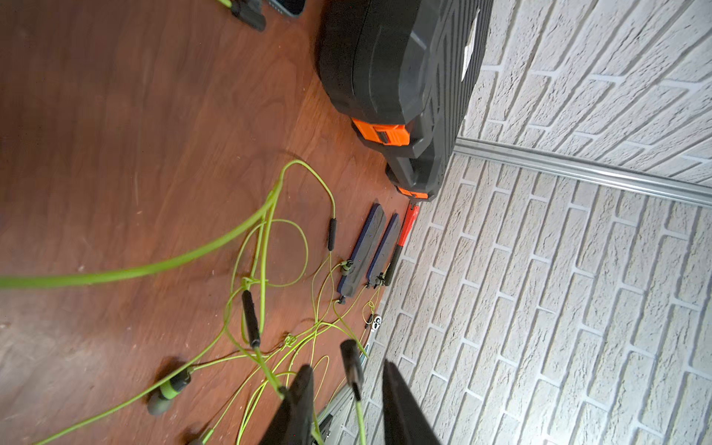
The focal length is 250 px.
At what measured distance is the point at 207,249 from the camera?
144 millimetres

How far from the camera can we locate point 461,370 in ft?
2.253

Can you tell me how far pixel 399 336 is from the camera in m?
0.758

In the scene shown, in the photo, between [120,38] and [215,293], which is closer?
[120,38]

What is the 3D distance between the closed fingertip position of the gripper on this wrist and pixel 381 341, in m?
0.741

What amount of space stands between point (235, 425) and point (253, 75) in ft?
0.882

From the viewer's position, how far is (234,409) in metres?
0.220

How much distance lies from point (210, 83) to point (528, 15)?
0.502m

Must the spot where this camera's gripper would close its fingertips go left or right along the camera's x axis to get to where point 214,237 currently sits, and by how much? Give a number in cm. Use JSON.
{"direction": "left", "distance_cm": 8.3}

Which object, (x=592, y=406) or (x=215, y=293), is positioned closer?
(x=215, y=293)

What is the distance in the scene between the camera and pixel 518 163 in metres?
0.708

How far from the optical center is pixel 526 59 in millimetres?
460

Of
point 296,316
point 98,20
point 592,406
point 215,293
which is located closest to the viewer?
point 98,20

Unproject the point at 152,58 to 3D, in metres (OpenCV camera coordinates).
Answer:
(-0.080, -0.065, 0.101)

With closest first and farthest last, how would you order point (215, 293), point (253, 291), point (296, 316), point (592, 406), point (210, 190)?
point (210, 190)
point (215, 293)
point (253, 291)
point (296, 316)
point (592, 406)

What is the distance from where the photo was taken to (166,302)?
5.33 inches

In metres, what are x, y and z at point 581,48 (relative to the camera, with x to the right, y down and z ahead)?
(0.378, -0.277, 0.407)

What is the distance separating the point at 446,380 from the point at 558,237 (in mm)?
472

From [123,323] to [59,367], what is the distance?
0.076 feet

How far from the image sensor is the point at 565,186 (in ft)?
2.207

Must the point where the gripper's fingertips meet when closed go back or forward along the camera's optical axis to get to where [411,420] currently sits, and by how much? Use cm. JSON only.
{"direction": "back", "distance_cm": 3.0}

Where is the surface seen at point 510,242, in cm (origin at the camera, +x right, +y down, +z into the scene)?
(44.8, 3.6, 69.7)

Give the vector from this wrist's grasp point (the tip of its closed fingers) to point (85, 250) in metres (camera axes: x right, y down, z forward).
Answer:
(-0.107, -0.043, 0.004)

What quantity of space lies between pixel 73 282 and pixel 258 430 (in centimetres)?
25.6

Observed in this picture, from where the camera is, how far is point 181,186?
126 millimetres

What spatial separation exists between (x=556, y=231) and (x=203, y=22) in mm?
831
